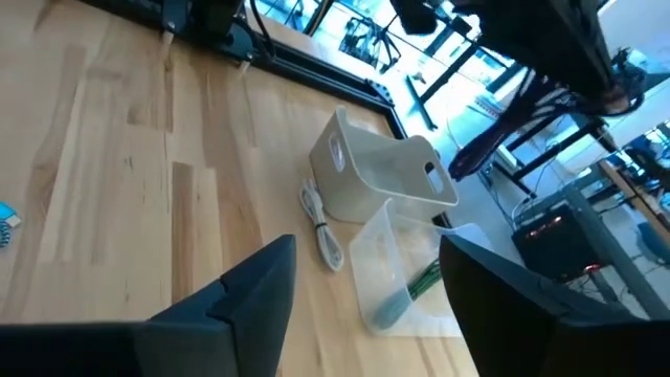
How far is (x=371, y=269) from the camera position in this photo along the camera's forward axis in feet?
1.251

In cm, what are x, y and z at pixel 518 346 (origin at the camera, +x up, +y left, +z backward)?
(-3.2, -3.6, -6.8)

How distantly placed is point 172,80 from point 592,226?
286.1 cm

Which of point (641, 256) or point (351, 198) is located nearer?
point (351, 198)

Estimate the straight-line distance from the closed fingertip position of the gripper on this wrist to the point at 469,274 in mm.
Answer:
32

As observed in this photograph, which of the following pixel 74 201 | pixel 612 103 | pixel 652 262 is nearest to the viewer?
pixel 612 103

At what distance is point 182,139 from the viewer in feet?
1.215

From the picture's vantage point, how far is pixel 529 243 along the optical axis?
270.2 centimetres

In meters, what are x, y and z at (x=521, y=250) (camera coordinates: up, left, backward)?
(-0.505, -1.459, -2.734)

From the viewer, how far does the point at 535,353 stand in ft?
0.206

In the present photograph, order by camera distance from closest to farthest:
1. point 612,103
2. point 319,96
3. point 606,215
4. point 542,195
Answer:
point 612,103, point 319,96, point 606,215, point 542,195

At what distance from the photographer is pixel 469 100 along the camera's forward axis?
4.215 meters

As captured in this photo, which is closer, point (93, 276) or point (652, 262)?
point (93, 276)

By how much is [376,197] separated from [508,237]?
2.741 meters

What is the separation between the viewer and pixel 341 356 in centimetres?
33.2

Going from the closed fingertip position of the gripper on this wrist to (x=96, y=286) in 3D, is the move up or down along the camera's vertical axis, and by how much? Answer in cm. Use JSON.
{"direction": "down", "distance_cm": 5.4}

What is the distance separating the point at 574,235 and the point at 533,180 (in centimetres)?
102.1

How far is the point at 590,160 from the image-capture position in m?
3.139

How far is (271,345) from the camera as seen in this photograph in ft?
0.262

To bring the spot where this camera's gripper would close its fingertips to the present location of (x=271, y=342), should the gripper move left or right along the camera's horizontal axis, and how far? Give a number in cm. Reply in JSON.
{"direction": "left", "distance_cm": 2.7}

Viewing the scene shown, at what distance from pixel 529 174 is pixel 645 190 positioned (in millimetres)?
888

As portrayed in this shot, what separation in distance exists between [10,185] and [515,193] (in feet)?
12.049

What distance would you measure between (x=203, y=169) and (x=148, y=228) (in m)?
0.093

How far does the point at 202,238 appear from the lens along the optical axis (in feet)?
1.044

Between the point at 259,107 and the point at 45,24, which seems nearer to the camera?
the point at 45,24

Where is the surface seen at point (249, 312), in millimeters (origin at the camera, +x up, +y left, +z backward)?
(-24, 18, -66)

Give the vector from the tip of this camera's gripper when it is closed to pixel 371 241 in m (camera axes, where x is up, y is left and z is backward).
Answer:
(-0.042, -0.023, -0.281)
